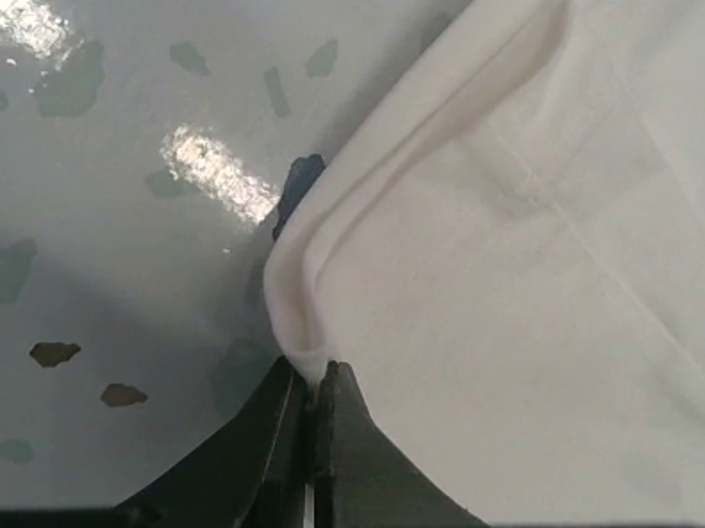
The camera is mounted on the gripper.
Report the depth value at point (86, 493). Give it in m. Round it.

0.14 m.

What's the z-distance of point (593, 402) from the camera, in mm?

Estimated at 192 mm.

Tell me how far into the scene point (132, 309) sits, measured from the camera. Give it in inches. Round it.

About 6 in from the camera.

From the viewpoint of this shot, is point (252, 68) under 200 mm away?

Yes

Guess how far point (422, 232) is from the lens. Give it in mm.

164 mm or so.

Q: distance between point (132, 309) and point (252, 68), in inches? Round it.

2 in or so.

